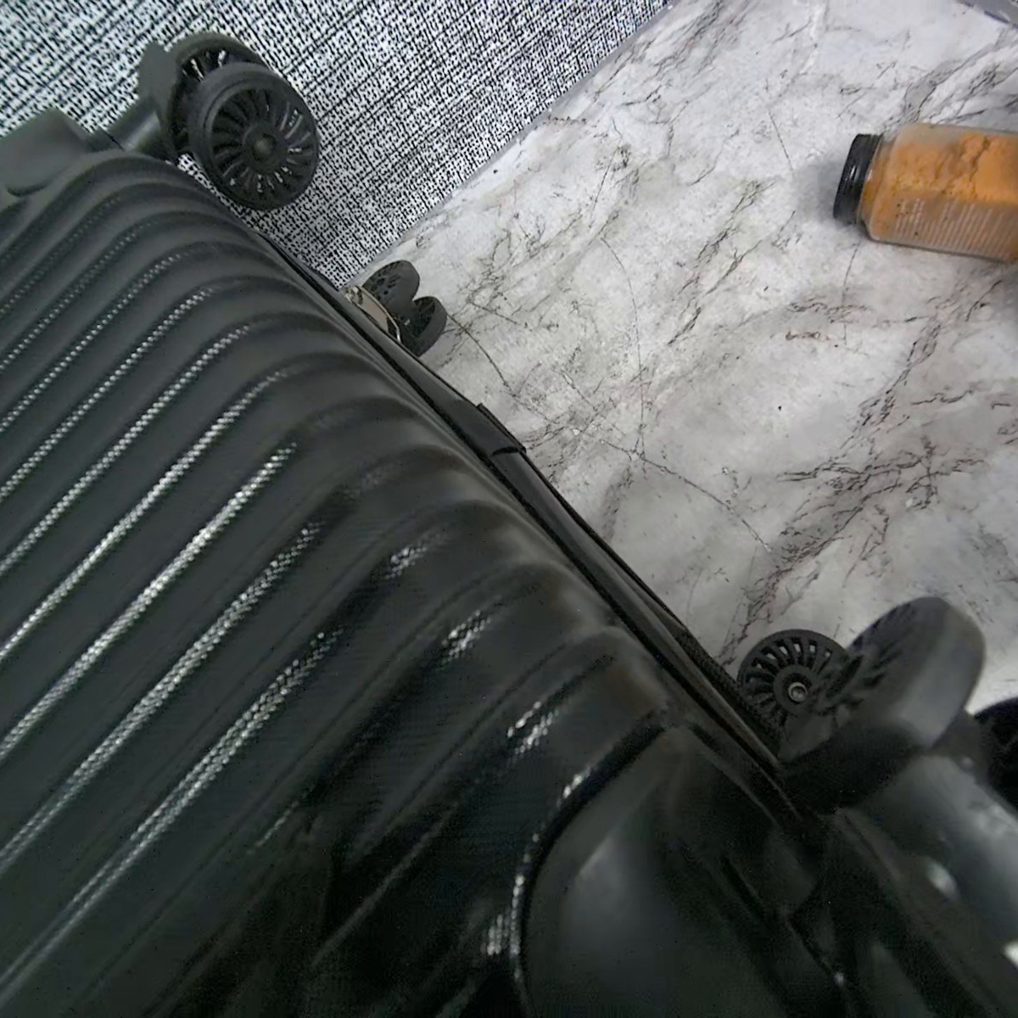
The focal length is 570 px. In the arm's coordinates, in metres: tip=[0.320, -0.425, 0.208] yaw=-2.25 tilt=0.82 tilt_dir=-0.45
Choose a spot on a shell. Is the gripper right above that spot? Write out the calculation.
Shell: at (85, 529)
Where the gripper would land: (561, 840)
Gap right in the image ≈ -0.107 m
Gap up in the image ≈ 0.056 m
Image right, in the arm's axes = (cos(yaw), sin(yaw)) = (cos(-2.25), sin(-2.25)) = (-0.628, -0.778)
Image up, in the arm's axes = (-sin(yaw), cos(yaw)) = (0.778, -0.628)
Move = gap right * image right + gap up * image up = -0.107 * (-0.628, -0.778) + 0.056 * (0.778, -0.628) = (0.111, 0.048) m
New position = tip + move = (0.320, -0.425) + (0.111, 0.048) = (0.431, -0.377) m
Length of the move = sqrt(0.111^2 + 0.048^2) = 0.121 m
Lined up (within 0.02 m)? 0.121 >= 0.02, so no
